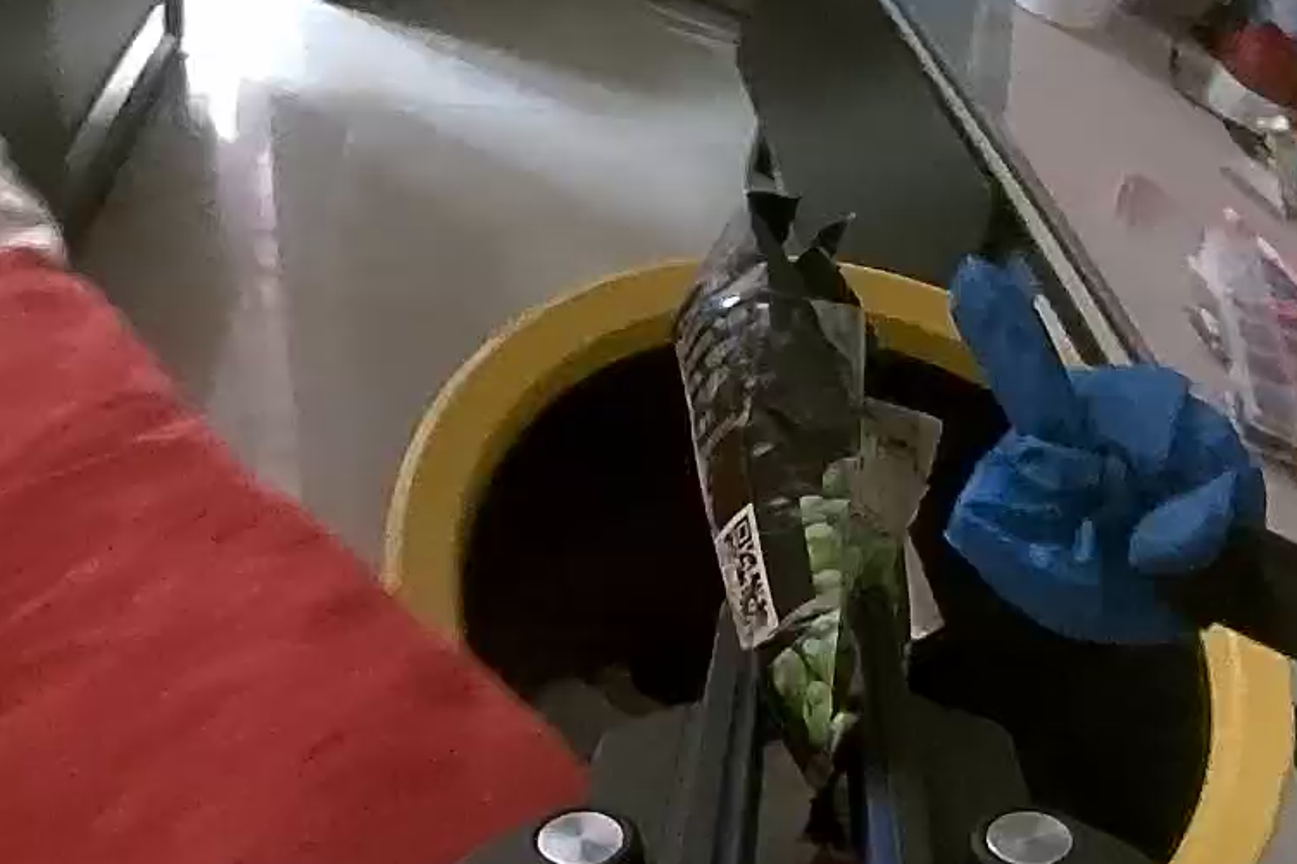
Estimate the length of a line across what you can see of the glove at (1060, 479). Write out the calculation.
Physical size ≈ 5.1 cm
Edges: (993, 589), (1128, 368)
Apparent size = √((1128 - 993)² + (589 - 368)²) = 259 px
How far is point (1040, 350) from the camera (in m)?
0.200
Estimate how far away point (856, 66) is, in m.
0.935
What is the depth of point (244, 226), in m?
1.083
